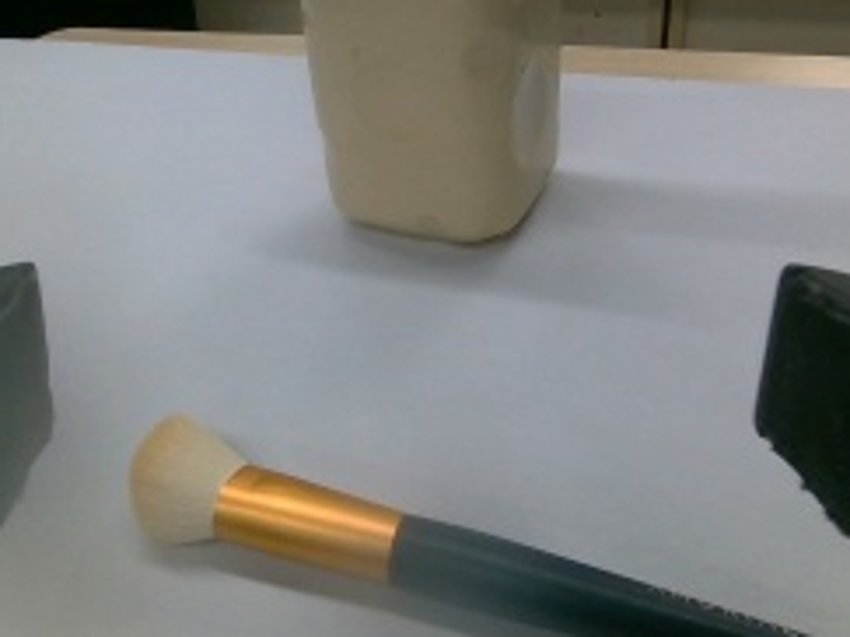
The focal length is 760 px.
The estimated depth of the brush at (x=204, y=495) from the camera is 0.192 m.
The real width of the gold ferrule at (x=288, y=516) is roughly 0.017 m.
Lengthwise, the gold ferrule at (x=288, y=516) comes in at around 0.045 m.
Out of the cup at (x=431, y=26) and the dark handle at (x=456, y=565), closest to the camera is the dark handle.
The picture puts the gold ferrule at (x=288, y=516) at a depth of 0.186 m.
